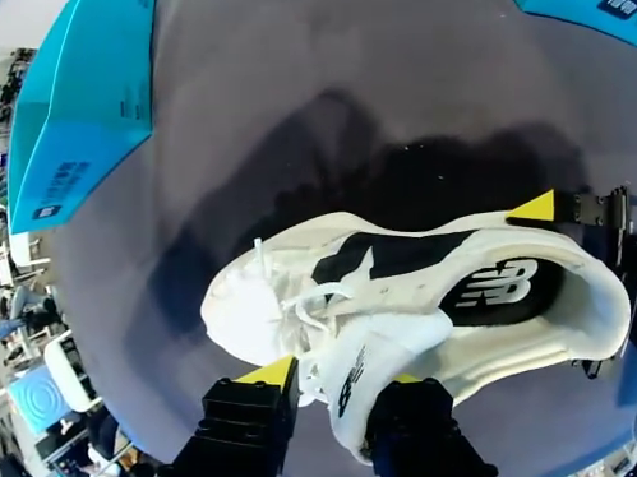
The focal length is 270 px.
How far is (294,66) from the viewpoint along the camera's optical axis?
19.7 centimetres

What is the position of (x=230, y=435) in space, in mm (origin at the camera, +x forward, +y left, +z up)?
(61, 27, -58)

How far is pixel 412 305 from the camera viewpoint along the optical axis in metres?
0.10

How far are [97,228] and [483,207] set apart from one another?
1.602 feet

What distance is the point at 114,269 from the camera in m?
0.32

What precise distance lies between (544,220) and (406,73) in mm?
145

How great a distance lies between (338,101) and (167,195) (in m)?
0.20

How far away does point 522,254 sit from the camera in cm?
10.3

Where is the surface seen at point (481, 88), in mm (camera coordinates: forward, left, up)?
(157, -124, 118)

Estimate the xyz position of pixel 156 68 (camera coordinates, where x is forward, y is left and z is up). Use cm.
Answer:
(24.0, 20.2, 21.4)

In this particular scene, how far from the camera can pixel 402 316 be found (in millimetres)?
99

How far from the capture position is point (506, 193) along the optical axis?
0.17m

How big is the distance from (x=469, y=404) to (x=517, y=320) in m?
0.12

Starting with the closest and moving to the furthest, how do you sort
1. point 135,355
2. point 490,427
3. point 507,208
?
1. point 507,208
2. point 490,427
3. point 135,355

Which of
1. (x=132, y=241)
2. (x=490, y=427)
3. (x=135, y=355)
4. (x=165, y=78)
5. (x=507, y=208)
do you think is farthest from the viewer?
(x=135, y=355)

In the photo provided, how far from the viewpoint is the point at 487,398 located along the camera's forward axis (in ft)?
0.62

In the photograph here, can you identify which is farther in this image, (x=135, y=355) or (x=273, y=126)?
(x=135, y=355)

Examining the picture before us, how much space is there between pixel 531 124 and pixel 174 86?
347 mm

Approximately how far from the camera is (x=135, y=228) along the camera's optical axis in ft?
0.93

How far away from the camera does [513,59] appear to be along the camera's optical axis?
0.14m

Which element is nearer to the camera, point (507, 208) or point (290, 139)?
point (507, 208)

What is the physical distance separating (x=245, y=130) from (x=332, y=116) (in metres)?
0.08

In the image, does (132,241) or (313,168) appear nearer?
(313,168)
